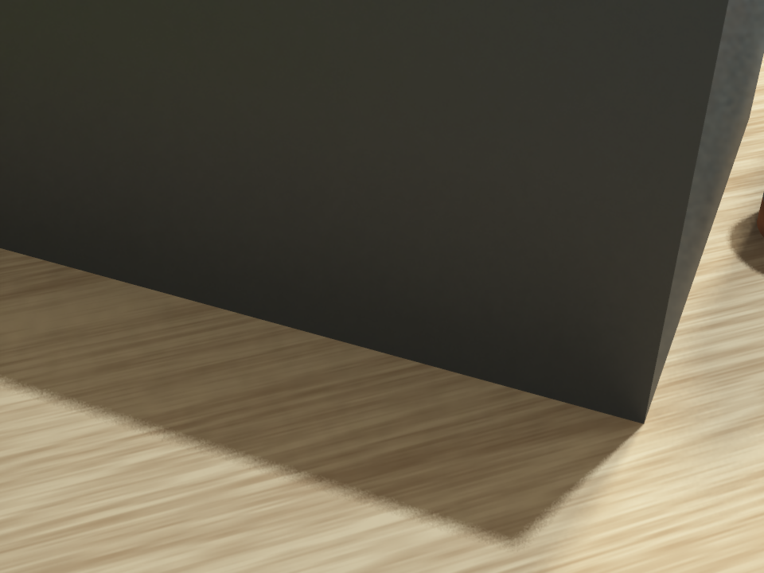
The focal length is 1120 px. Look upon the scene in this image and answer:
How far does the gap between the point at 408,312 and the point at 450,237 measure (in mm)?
43

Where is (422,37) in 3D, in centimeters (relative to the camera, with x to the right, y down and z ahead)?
(1.4, -8.6, 38.9)

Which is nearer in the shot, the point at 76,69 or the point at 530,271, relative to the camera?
the point at 530,271

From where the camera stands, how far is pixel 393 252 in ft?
1.454

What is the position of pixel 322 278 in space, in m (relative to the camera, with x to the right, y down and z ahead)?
(-0.025, -0.003, 0.465)

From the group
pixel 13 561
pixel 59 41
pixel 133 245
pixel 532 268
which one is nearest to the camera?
pixel 13 561

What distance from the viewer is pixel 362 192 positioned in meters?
0.434

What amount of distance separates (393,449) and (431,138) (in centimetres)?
11.7

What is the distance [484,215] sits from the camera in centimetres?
41.7

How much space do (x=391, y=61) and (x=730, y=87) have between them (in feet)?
0.475

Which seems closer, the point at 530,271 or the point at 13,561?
the point at 13,561

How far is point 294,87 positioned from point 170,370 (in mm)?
128

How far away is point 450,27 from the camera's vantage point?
1.257ft

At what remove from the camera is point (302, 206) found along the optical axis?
17.68 inches

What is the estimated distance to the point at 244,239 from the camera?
0.470m

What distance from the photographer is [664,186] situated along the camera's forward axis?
38.3 centimetres

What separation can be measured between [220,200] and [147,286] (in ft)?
0.225

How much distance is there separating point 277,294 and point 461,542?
14.5 cm

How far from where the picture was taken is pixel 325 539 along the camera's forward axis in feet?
1.266

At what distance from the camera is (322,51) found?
408mm

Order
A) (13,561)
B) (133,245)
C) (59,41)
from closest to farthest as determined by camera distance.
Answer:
1. (13,561)
2. (59,41)
3. (133,245)

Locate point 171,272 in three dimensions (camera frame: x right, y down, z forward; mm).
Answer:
(-93, -6, 498)
